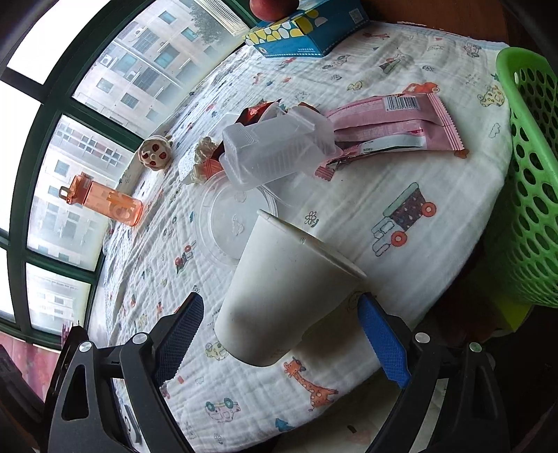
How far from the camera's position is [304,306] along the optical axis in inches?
4.13

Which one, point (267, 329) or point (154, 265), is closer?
point (267, 329)

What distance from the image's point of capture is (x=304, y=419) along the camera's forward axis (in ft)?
0.394

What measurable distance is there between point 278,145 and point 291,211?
73mm

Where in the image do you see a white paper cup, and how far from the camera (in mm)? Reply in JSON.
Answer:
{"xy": [282, 292], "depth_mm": 106}

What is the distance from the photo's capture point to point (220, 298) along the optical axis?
0.210 meters

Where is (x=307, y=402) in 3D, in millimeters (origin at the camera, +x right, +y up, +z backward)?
(21, -123, -123)

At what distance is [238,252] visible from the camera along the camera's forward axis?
211 mm

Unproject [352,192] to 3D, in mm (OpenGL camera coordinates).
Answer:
(58, 35, -159)

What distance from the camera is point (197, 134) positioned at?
403 mm

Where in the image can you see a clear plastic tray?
[279, 149]

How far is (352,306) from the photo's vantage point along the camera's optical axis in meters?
0.132

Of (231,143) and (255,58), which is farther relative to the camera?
(255,58)

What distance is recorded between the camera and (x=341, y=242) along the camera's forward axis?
153 millimetres

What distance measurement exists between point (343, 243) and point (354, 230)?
0.041 ft

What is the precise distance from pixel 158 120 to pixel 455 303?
815 mm

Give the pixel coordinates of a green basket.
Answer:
[530,167]

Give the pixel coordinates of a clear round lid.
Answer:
(227, 223)

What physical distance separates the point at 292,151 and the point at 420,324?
14.0 centimetres

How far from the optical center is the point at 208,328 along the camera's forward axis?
0.208 metres

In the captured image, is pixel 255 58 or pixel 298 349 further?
pixel 255 58
